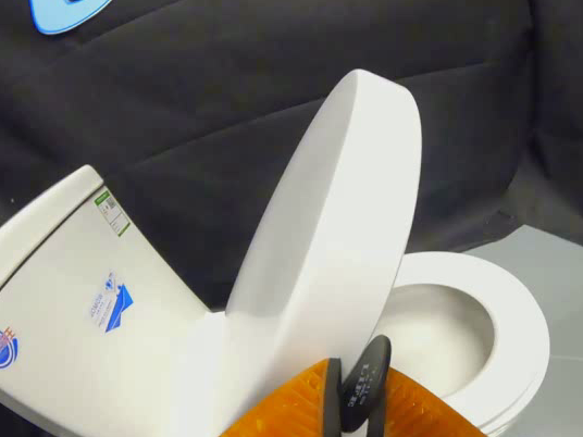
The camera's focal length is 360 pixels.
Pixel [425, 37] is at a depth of 62 cm.
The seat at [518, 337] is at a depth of 26 cm.
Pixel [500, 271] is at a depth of 34 cm.
